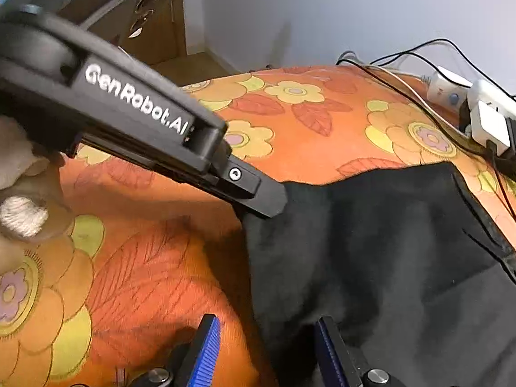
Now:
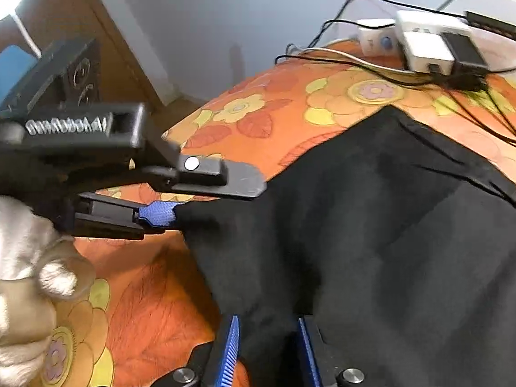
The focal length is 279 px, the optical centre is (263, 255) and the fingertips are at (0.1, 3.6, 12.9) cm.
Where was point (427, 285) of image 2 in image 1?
[453, 343]
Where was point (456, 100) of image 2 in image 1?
[499, 182]
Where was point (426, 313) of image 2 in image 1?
[448, 367]
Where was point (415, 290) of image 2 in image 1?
[444, 344]
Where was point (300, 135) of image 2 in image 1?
[360, 149]
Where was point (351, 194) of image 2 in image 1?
[402, 231]
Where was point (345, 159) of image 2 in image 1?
[401, 195]
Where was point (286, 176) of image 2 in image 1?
[344, 186]
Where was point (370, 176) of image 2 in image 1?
[421, 221]
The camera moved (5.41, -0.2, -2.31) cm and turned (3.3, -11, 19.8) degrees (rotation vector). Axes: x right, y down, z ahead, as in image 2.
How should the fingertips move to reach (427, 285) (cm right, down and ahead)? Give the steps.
Same point in image 1: (453, 343)
Lens distortion: too large to triangulate
Depth ≈ 11.6 cm
Right of the camera ≈ 7.8 cm
Down from the camera ≈ 1.4 cm
Offset = (right, down, depth) − fingertips = (7.8, 1.4, 11.6) − (0.1, 3.6, 12.9) = (7.7, -2.2, -1.3) cm
Between the fingers? no
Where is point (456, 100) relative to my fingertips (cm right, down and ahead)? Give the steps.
Same point in image 1: (499, 182)
Lens distortion: too large to triangulate
Depth ≈ 18.7 cm
Right of the camera ≈ 18.3 cm
Down from the camera ≈ -14.7 cm
Offset = (right, down, depth) − fingertips = (18.3, -14.7, 18.7) − (0.1, 3.6, 12.9) = (18.2, -18.3, 5.8) cm
Between the fingers? no
